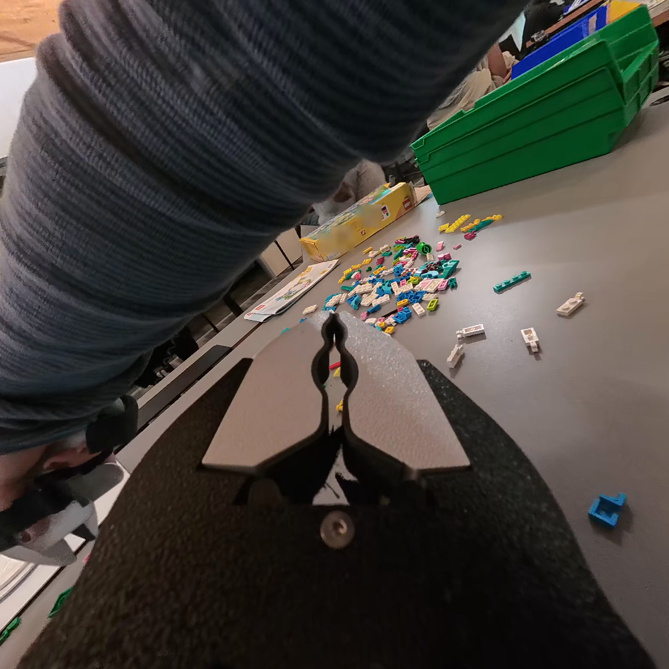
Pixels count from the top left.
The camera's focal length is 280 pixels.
<question>The grey sleeve at pixel (162, 162) is how far from the camera? Tell me briefly.</question>
<answer>0.095 m, roughly.</answer>
<question>Give the 3D distance separating the spot at pixel (377, 478) and the grey sleeve at pixel (162, 162). Tell me briefly.</question>
<answer>About 0.120 m apart.</answer>
<question>Which object, the spot at pixel (396, 424) or the spot at pixel (333, 461), has more distance to the camera? Answer in a sentence.</question>
<answer>The farther one is the spot at pixel (333, 461).</answer>
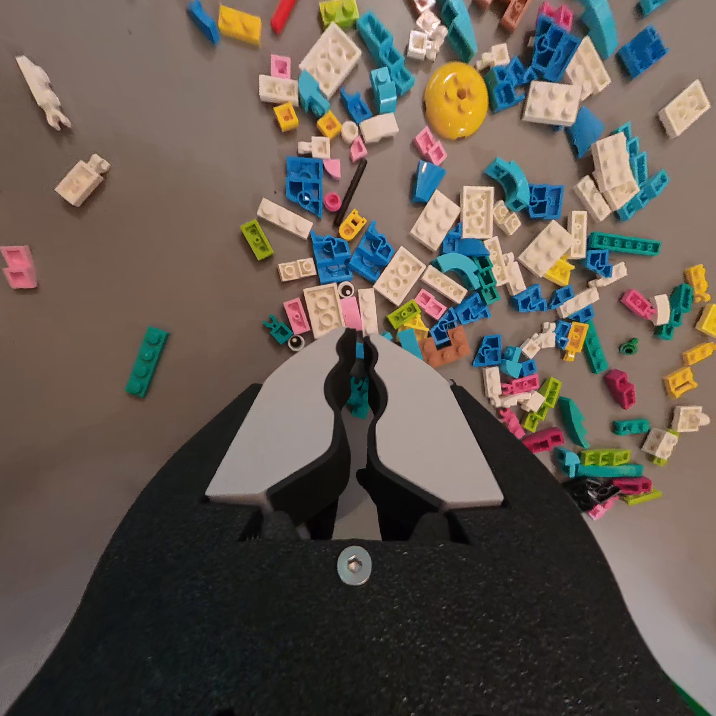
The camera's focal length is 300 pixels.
<question>The teal plate at pixel (147, 362) is how far from the camera? Tell me briefly.</question>
<answer>0.136 m, roughly.</answer>
<question>Give the 3D distance separating the spot at pixel (680, 370) and the teal plate at pixel (147, 362). Tell me briefly.</question>
<answer>About 0.299 m apart.</answer>
<question>Which object, the spot at pixel (385, 417) or the yellow dish at pixel (455, 100), has more distance to the camera? Answer in a sentence.</question>
<answer>The farther one is the yellow dish at pixel (455, 100).</answer>
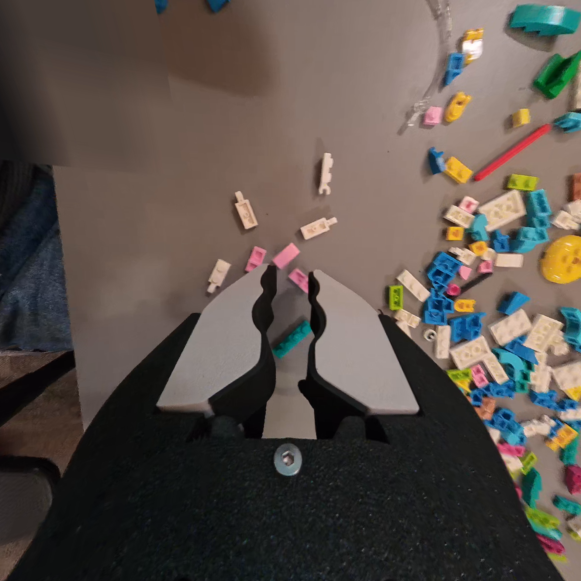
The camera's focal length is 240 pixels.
<question>The teal plate at pixel (292, 339) is how far from the camera? Tell me briefly.</question>
<answer>0.167 m, roughly.</answer>
<question>Give the 3D distance separating the spot at pixel (546, 150) and the teal plate at pixel (292, 339). Tell me briefly.</question>
<answer>About 0.196 m apart.</answer>
<question>Which object, the spot at pixel (290, 254) or the spot at pixel (449, 504), has more distance to the camera? Answer in a sentence.</question>
<answer>The farther one is the spot at pixel (290, 254).</answer>
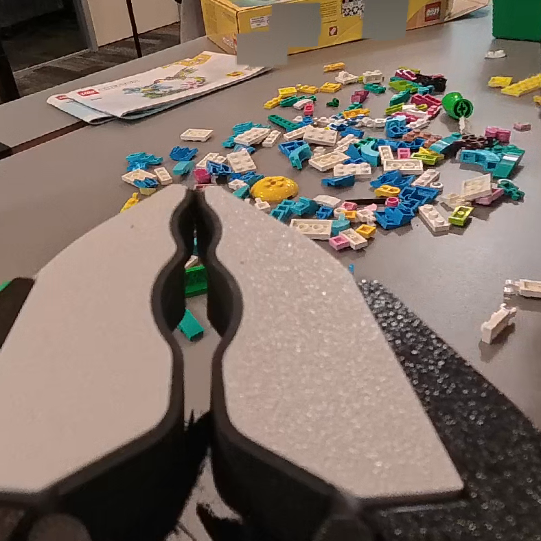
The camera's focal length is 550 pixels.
<question>The booklet at pixel (150, 86) is how far from the camera? Tell me briefly.</question>
<answer>0.588 m, roughly.</answer>
<question>Give the 3D distance separating the spot at pixel (460, 420) and the booklet at pixel (150, 86). Tell me briefly.</question>
<answer>About 0.580 m apart.</answer>
<question>Which object, the spot at pixel (65, 296) or the spot at pixel (60, 490), has more distance to the camera? Answer in a sentence.</question>
<answer>The farther one is the spot at pixel (65, 296).</answer>
